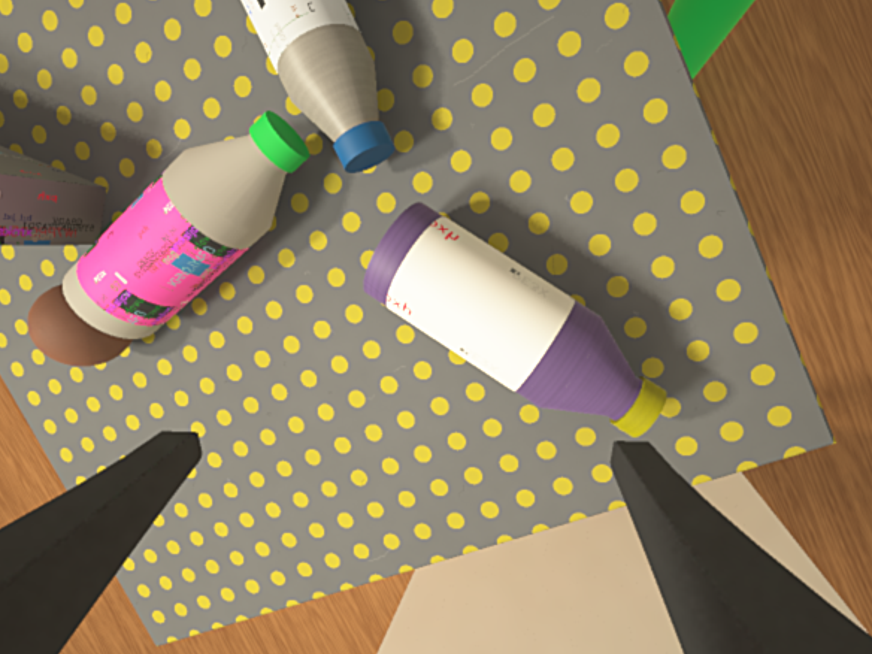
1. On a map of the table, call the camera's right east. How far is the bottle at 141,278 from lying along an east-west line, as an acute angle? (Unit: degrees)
36
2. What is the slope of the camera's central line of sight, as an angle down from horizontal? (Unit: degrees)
72
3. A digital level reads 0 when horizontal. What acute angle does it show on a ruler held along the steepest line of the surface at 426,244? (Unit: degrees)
32
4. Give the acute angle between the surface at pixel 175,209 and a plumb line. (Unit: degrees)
85
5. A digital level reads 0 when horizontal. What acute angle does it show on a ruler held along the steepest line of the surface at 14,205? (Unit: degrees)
90
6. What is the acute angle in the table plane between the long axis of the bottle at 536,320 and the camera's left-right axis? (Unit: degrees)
31
